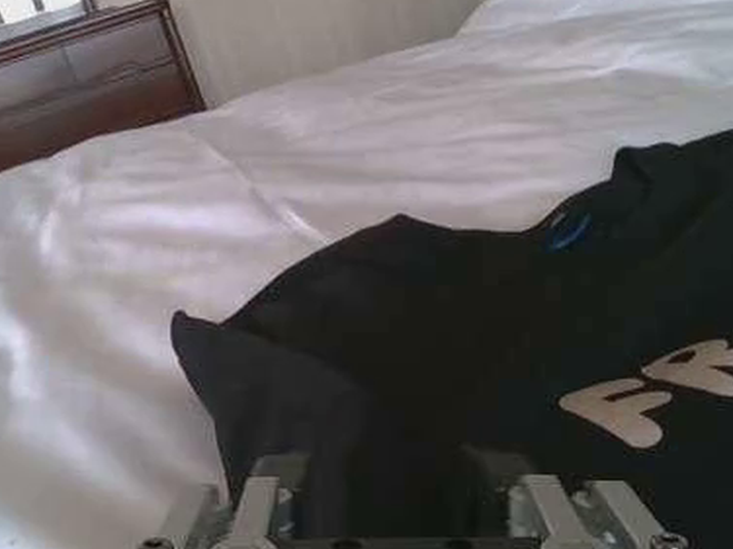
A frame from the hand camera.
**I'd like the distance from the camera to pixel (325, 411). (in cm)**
27.8 cm

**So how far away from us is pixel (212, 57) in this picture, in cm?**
326.9 cm

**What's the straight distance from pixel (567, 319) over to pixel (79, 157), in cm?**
103.8 cm

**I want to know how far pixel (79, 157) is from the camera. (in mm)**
1200 mm

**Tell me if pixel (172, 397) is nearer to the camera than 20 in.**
Yes

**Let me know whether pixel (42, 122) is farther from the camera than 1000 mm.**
Yes

